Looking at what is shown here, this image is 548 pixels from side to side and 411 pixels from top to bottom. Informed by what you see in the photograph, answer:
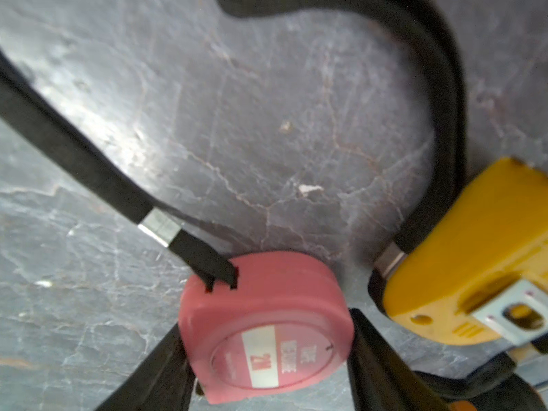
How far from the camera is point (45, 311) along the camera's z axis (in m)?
0.086

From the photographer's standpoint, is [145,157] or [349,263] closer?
[145,157]

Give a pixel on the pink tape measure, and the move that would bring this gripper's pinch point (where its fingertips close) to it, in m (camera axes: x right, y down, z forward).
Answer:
[259,294], offset (-0.004, -0.024, -0.027)

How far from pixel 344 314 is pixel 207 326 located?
0.140ft

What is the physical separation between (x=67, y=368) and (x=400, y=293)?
0.486 feet

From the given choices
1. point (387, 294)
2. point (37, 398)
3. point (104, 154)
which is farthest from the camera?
point (37, 398)

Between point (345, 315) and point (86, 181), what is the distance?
0.277 feet

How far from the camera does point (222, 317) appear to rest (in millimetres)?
68

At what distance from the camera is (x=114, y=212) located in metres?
0.068

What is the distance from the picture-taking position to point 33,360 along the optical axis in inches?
3.99

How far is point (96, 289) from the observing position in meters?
0.084

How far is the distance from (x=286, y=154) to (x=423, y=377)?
6.28 inches

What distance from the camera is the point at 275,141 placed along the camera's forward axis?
63mm

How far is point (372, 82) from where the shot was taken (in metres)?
0.057

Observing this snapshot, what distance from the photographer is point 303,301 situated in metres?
0.069

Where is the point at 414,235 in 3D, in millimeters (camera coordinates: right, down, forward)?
(46, 9, 77)

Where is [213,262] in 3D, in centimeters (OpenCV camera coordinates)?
(-1.9, 1.7, 7.4)

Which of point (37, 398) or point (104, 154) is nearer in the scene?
point (104, 154)
